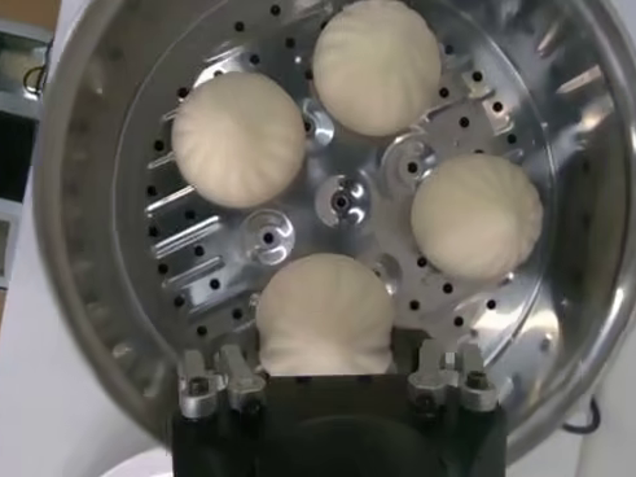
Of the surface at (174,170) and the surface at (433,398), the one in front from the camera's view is the surface at (433,398).
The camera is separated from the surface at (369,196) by 26.9cm.
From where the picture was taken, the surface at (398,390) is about 16.0cm away.
